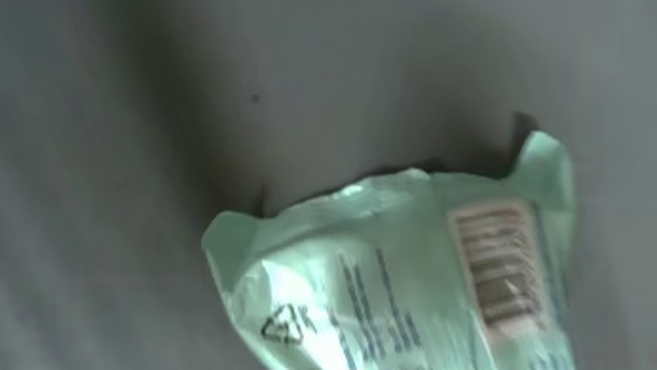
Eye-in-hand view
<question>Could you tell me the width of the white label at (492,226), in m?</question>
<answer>0.016 metres</answer>
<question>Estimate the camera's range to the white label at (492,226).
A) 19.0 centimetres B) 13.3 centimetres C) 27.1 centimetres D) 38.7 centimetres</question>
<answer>B)</answer>
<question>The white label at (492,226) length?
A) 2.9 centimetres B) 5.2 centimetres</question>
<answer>A)</answer>
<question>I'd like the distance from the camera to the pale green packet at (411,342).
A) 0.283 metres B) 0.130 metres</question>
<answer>B)</answer>
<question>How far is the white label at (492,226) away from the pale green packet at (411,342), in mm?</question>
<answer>30 millimetres</answer>
